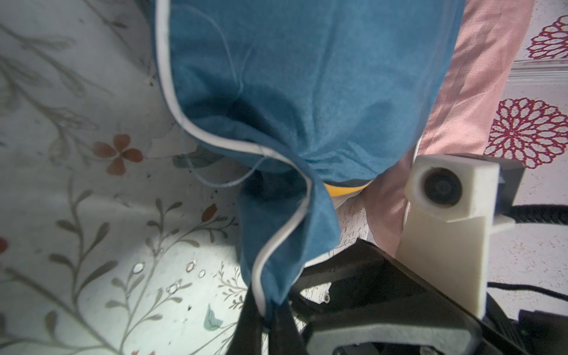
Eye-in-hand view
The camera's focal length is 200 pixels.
Check whether the camera can see a floral sheet.

Yes

